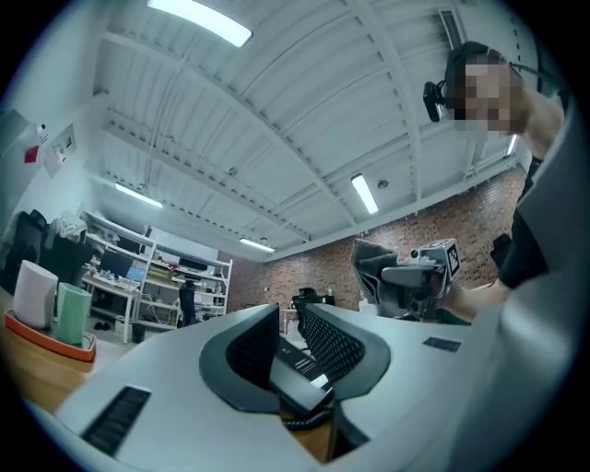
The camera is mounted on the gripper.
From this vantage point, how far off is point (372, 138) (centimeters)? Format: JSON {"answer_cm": 179.7}
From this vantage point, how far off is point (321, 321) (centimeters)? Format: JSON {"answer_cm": 8.0}
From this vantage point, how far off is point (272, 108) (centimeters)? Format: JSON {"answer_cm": 146.4}
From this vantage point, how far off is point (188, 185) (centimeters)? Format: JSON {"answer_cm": 251.5}
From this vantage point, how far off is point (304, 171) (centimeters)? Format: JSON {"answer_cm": 225.9}
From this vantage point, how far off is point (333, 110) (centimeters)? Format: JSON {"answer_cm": 147.9}
